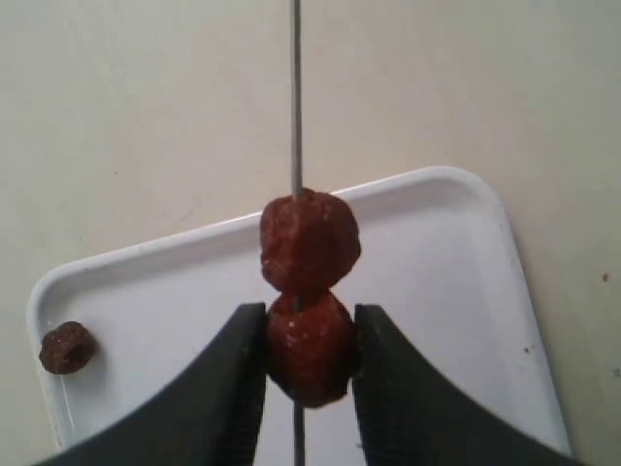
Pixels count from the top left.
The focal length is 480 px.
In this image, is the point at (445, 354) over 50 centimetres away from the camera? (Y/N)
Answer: N.
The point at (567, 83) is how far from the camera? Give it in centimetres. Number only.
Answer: 22.9
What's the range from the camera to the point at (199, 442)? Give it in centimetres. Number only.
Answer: 6.3
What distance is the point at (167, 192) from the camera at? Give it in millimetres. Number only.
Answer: 262
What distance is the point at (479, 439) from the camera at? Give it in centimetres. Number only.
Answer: 6.5
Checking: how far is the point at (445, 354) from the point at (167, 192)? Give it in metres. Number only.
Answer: 0.168
